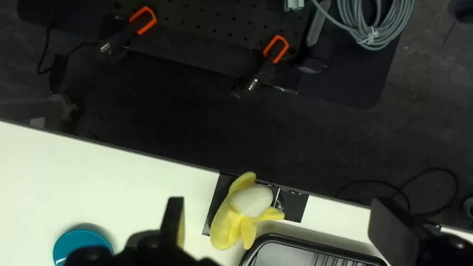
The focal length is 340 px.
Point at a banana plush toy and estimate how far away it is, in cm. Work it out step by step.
Pixel: (228, 225)
Opposite edges: (210, 241), (270, 190)
Span in the image = sqrt((270 - 210)^2 + (241 - 190)^2) = 79 px
Actual span: about 11.9 cm
Depth = focal length * actual span / span in the image = 340 * 11.9 / 79 = 51.2 cm
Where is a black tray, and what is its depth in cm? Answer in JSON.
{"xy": [283, 263], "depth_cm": 57.6}
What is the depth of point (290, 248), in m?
0.570
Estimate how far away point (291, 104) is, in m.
1.300
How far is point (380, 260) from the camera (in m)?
0.561
